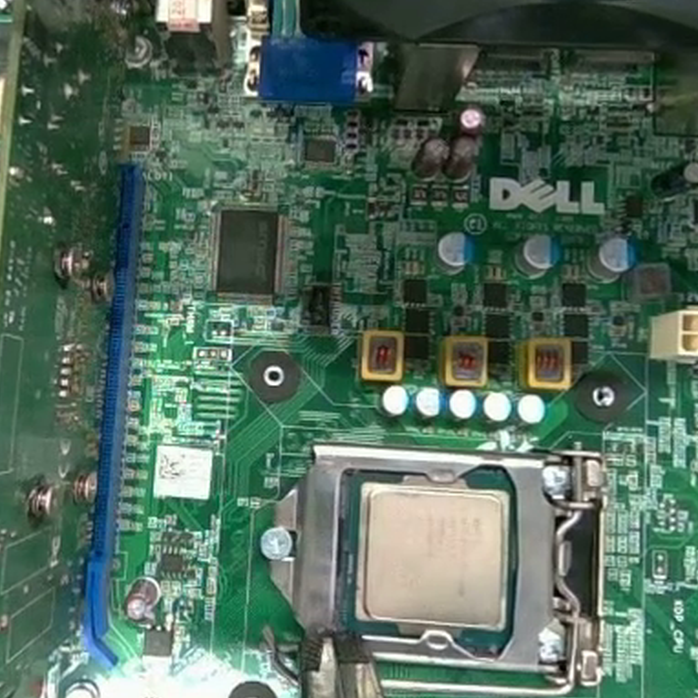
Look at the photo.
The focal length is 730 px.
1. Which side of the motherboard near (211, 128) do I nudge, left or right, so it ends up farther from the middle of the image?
Right
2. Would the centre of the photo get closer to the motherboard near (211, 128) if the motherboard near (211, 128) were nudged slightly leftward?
No
